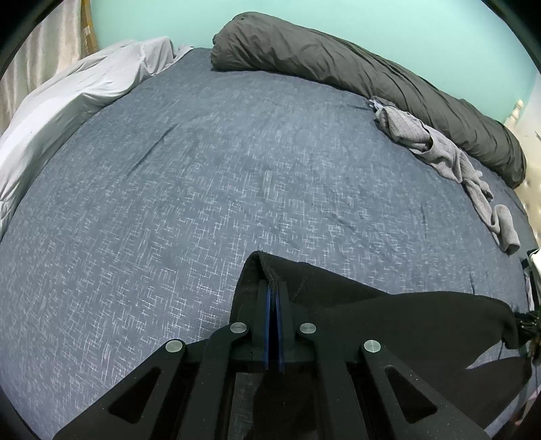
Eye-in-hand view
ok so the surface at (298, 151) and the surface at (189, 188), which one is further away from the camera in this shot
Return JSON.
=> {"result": "surface at (298, 151)"}
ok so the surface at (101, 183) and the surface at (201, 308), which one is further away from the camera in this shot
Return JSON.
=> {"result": "surface at (101, 183)"}
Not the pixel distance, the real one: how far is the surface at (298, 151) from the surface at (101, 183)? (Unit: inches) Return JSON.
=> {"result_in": 14.3}
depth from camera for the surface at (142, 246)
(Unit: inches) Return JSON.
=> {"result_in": 8.8}
